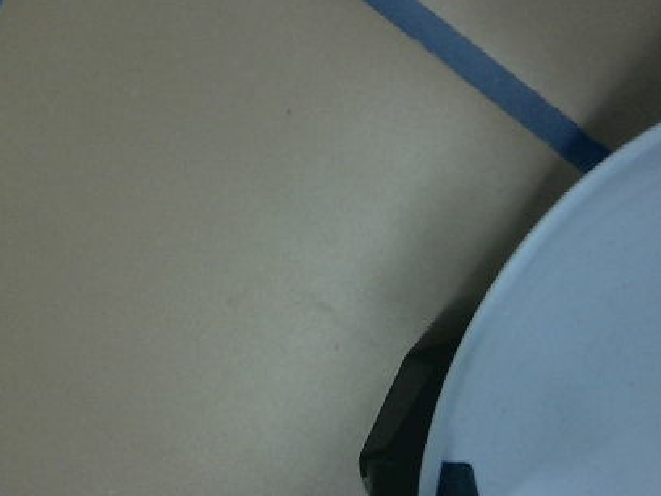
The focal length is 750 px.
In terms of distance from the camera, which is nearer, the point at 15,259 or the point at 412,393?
the point at 412,393

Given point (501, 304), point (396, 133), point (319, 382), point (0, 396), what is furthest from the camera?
point (0, 396)

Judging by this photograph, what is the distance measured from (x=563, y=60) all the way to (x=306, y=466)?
156mm

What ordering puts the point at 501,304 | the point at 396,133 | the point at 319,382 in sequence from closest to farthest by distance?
the point at 501,304 < the point at 396,133 < the point at 319,382

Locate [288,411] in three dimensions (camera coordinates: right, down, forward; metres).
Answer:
(-0.014, 0.055, 0.256)

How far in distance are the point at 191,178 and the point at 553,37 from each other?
0.399ft

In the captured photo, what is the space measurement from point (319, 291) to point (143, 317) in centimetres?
6.4

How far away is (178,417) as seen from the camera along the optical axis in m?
0.266

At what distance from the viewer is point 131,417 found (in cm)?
27.0

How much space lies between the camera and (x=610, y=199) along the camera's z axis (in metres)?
0.218

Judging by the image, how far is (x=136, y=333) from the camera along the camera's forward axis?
0.264 metres

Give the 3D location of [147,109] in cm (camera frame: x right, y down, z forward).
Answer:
(-6.0, -4.6, 24.8)

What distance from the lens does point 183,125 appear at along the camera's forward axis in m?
0.246

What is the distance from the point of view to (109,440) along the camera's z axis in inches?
10.80

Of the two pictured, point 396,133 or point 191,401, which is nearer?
point 396,133

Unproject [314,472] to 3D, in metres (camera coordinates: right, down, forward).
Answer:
(-0.005, 0.077, 0.258)

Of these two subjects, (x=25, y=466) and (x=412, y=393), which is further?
(x=25, y=466)

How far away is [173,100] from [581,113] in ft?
0.419

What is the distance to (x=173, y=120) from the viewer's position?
0.246 meters

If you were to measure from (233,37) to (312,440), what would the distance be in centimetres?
13.5

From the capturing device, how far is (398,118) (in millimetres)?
230

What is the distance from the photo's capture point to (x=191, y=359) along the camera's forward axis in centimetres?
26.1
